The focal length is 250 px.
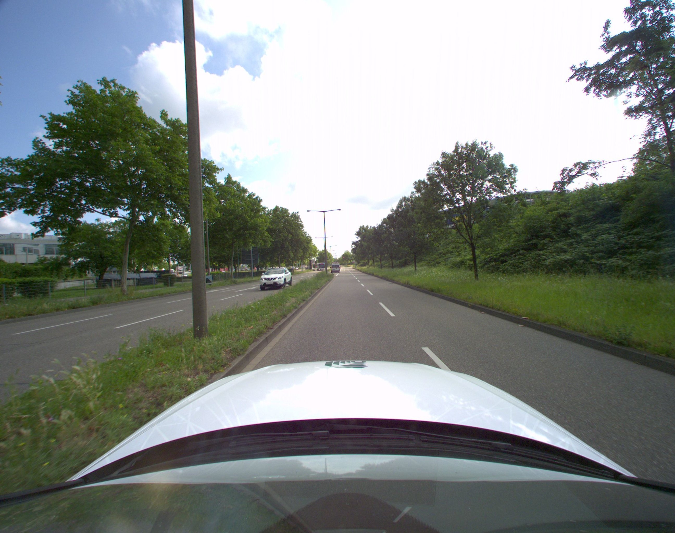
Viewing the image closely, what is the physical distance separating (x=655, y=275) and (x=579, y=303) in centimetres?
524

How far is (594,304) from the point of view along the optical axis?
22.9 ft

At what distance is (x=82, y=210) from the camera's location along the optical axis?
15024 millimetres

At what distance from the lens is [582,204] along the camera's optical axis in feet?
53.5

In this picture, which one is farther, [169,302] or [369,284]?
[369,284]

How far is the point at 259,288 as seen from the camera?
2023cm

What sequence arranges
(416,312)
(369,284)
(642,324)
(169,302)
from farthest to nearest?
(369,284)
(169,302)
(416,312)
(642,324)

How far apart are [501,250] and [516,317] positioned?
16.2 meters

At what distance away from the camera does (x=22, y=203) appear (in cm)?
1407

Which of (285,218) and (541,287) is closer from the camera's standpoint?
(541,287)

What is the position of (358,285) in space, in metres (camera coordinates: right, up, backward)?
(1.29, -1.61, -19.72)

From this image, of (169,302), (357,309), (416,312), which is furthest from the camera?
(169,302)

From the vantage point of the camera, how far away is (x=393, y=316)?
764 cm

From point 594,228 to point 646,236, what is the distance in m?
3.49

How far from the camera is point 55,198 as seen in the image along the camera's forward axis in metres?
14.2

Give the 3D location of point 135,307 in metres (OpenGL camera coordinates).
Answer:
(-9.89, -2.02, -12.05)

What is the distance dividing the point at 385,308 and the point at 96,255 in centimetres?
3733

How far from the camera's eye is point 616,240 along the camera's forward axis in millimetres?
11868

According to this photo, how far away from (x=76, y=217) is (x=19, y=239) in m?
72.7

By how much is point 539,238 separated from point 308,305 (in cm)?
1762

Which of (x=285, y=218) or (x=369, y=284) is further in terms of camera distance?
(x=285, y=218)

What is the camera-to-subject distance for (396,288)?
17.0 metres

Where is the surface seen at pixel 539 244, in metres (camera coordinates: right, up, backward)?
(13.74, 1.41, -17.58)
